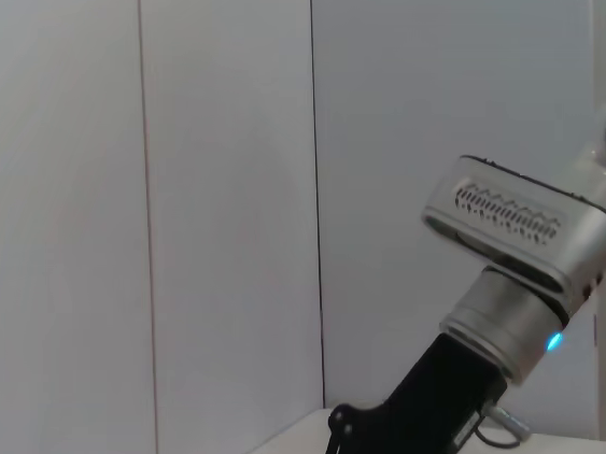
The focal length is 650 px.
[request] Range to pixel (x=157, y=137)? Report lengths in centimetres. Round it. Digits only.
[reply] 69
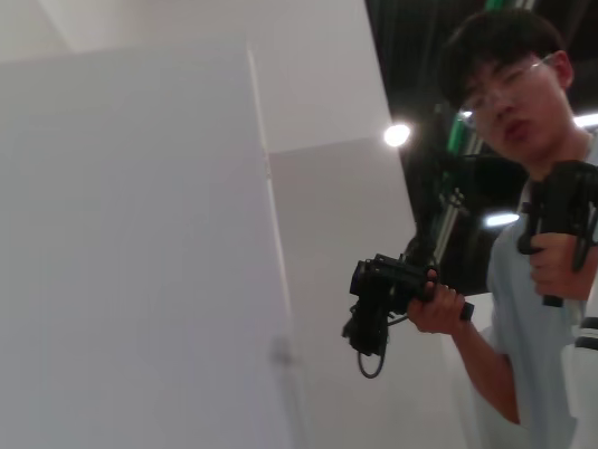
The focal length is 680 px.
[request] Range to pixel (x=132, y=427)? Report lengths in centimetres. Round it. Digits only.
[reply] 79
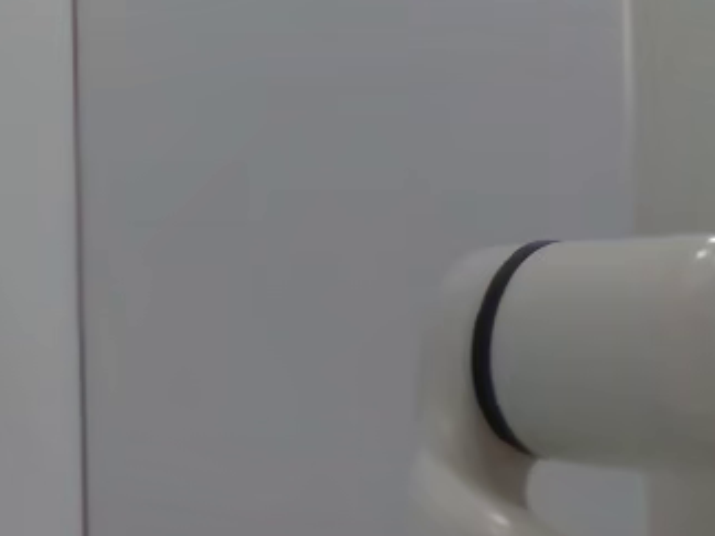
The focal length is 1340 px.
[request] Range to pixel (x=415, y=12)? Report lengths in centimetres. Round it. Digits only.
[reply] 97
